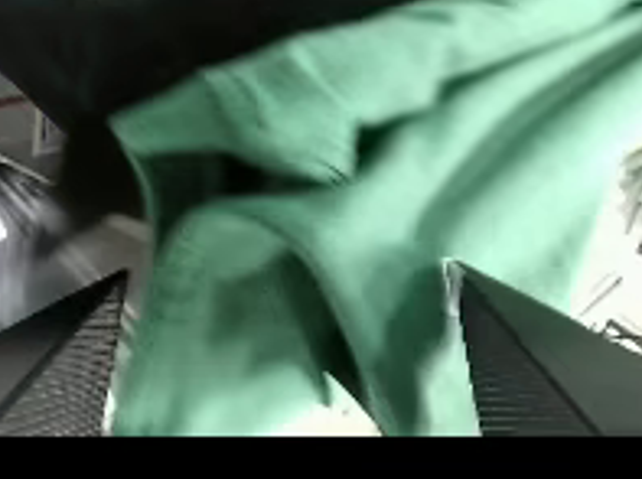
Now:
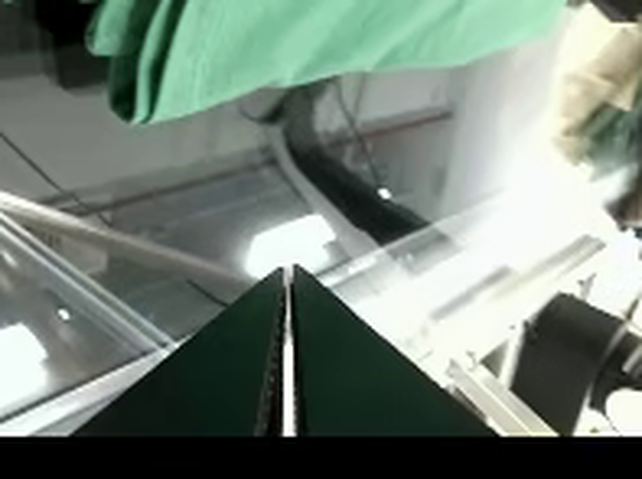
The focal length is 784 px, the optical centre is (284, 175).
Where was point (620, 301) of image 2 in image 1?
[624, 311]
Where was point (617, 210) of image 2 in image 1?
[640, 246]
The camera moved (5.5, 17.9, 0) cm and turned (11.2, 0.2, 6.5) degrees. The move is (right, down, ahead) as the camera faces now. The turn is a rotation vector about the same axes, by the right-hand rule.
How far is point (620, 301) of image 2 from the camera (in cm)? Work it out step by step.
In image 1: (624, 311)
Lens distortion: small
Without the rotation = (624, 311) rotated by (-11.2, -0.2, -6.5) degrees = (661, 433)
Shift in y = 433 - 301 = 132 px
Pixels from centre = 433 - 175 = 258 px
Depth = (focal length * move down - pixels from centre * move ahead) / shift = (784 * 17.9 - 258 * 0) / 132 = (14033.6 - 0) / 132 = 14033.6 / 132 = 106.3 cm
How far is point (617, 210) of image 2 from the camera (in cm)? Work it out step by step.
In image 1: (640, 246)
Lens distortion: small
Without the rotation = (640, 246) rotated by (-11.2, -0.2, -6.5) degrees = (663, 362)
Shift in y = 362 - 210 = 152 px
Pixels from centre = 362 - 175 = 187 px
Depth = (focal length * move down - pixels from centre * move ahead) / shift = (784 * 17.9 - 187 * 0) / 152 = (14033.6 - 0) / 152 = 14033.6 / 152 = 92.3 cm
